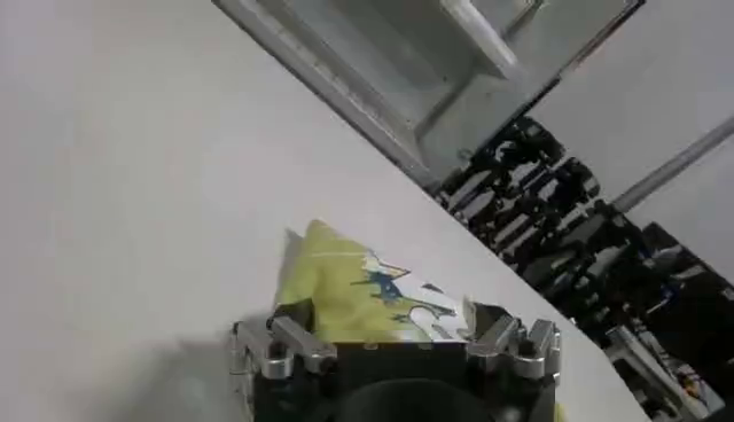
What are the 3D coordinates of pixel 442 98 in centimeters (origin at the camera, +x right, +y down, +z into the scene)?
(26.5, -42.4, 135.8)

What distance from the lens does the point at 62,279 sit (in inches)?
5.58

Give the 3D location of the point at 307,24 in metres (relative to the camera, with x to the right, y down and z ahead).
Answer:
(-0.198, -0.628, 1.237)

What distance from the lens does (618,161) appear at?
1752 millimetres

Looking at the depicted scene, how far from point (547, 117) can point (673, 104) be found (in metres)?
0.55

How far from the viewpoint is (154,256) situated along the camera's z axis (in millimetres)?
177

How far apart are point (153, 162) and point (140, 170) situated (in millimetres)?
13

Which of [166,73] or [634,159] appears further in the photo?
[634,159]

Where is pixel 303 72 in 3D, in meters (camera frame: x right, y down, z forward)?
(-0.165, -0.364, 0.960)

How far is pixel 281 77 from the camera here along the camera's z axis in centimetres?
50.8

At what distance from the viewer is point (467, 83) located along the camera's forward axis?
4.294 ft

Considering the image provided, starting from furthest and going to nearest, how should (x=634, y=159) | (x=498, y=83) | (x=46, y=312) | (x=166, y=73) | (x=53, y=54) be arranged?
(x=634, y=159) > (x=498, y=83) > (x=166, y=73) > (x=53, y=54) > (x=46, y=312)

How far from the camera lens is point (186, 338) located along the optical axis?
160mm

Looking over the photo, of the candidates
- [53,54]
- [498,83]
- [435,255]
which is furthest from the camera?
[498,83]

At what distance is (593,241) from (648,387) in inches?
23.71

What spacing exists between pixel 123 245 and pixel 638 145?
207.6 cm

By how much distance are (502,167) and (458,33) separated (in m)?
0.47

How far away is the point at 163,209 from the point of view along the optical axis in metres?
0.20

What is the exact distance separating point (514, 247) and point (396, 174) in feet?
3.71

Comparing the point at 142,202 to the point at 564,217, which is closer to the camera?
the point at 142,202

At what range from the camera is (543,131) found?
3.907ft

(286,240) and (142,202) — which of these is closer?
(142,202)

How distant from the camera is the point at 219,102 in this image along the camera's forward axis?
331 millimetres
